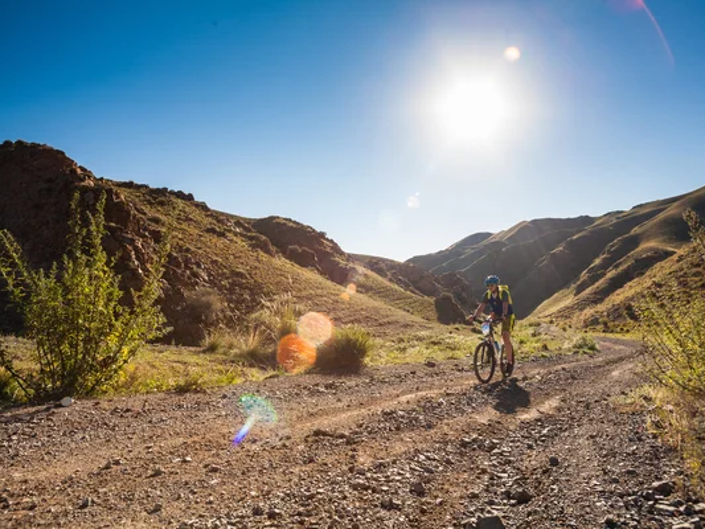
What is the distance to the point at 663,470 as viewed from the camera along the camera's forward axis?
3.07m

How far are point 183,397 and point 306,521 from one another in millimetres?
4714

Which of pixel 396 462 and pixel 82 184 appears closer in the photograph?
pixel 396 462

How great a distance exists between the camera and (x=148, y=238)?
2402cm

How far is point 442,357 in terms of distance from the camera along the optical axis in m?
14.8

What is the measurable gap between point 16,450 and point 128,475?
1469 millimetres

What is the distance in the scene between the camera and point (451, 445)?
14.6 ft

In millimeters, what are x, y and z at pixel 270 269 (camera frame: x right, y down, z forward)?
(-8204, 500, 38741)

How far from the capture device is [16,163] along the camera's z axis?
82.9 ft

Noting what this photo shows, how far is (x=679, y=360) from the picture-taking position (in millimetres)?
5386

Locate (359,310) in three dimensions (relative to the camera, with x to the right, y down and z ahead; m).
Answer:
(0.67, 4.29, 35.59)

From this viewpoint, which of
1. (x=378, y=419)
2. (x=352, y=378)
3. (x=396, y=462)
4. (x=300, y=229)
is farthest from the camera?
(x=300, y=229)

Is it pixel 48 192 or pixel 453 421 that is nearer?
pixel 453 421

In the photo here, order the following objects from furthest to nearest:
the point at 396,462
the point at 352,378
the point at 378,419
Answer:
the point at 352,378
the point at 378,419
the point at 396,462

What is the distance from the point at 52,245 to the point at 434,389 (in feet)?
69.6

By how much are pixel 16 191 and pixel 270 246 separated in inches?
1080

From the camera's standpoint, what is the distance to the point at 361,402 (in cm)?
654

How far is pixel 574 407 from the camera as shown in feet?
20.3

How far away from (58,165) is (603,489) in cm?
3099

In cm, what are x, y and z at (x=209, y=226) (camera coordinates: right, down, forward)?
(-1555, -409, 4228)

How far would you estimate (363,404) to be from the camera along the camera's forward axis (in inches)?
254

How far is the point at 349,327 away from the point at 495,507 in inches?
347

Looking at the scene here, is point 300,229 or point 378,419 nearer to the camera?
point 378,419
